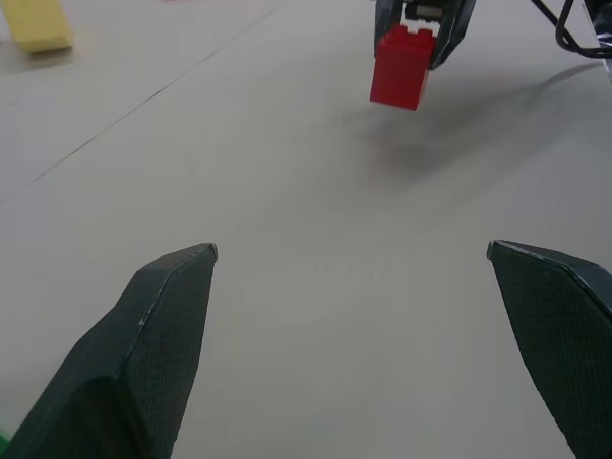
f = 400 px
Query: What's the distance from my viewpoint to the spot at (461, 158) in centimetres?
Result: 28.5
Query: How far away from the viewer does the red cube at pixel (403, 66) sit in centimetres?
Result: 25.9
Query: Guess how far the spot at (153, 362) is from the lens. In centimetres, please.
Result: 6.4
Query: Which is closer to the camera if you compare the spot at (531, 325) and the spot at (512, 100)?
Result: spot at (531, 325)
